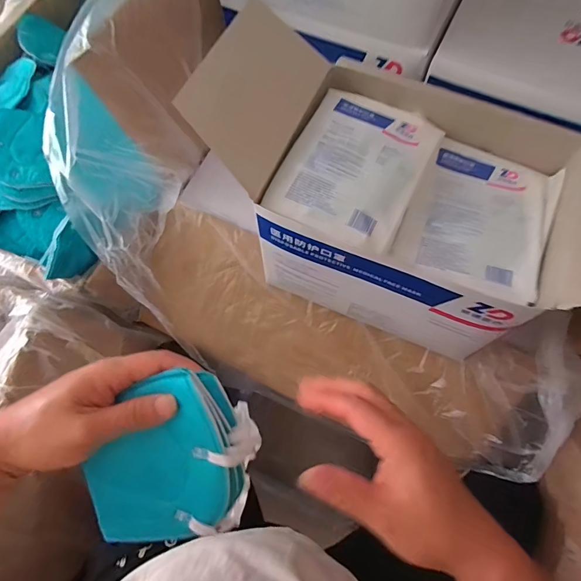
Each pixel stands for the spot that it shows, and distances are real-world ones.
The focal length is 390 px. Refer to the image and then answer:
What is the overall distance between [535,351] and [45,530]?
62.9 cm

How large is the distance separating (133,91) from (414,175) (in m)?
0.324

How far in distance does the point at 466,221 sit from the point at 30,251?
587 mm

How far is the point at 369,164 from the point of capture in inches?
14.56

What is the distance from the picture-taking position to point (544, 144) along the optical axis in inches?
15.64

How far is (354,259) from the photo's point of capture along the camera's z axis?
351 mm

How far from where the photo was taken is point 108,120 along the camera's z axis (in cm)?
42.7

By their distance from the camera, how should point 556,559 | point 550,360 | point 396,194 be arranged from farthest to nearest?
point 556,559, point 550,360, point 396,194

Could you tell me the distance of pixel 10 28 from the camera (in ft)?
2.254

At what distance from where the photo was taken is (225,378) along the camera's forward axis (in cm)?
58.0

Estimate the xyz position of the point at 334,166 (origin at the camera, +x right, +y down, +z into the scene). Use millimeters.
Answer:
(42, -118, 368)

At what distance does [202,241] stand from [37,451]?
0.352m

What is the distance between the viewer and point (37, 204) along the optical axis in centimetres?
53.9

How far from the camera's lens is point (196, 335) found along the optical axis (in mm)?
565

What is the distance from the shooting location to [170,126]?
19.43 inches

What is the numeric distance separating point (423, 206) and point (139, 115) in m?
0.340

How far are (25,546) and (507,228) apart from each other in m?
0.651

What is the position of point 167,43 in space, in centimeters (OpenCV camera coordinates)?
(-14.5, -29.0, 45.4)

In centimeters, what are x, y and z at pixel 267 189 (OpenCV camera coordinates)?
(-2.1, -9.6, 36.6)

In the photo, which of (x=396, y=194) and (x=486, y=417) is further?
(x=486, y=417)

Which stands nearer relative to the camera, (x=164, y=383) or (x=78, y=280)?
(x=164, y=383)

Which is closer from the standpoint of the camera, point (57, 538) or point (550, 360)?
point (550, 360)

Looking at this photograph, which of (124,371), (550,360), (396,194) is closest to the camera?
(124,371)
